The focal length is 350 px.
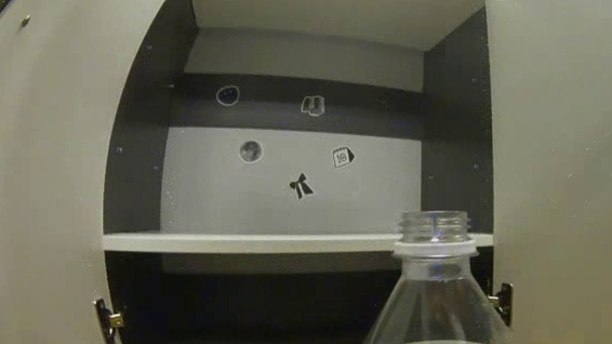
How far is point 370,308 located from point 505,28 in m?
0.571

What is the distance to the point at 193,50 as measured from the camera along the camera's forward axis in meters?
0.590

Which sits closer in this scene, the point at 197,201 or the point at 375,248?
the point at 375,248

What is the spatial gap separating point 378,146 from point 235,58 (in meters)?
0.337

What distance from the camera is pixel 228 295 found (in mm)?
569

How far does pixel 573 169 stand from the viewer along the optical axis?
250 mm

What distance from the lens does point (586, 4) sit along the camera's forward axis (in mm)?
231

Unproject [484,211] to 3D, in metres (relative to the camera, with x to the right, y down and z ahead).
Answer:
(0.224, 0.055, 0.398)

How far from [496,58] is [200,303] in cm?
62.9

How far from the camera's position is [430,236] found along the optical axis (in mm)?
114

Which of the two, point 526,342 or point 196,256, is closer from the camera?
point 526,342

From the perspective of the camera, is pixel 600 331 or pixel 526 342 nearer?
pixel 600 331

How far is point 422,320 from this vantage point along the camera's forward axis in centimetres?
10.4

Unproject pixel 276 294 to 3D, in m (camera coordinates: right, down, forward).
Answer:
(-0.064, 0.232, 0.578)

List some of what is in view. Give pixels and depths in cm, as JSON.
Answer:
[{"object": "cabinet", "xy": [316, 153], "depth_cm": 62.4}]

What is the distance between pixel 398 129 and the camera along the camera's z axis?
2.127 feet

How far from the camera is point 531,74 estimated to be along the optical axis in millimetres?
321

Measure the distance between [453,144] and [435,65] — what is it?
211 mm
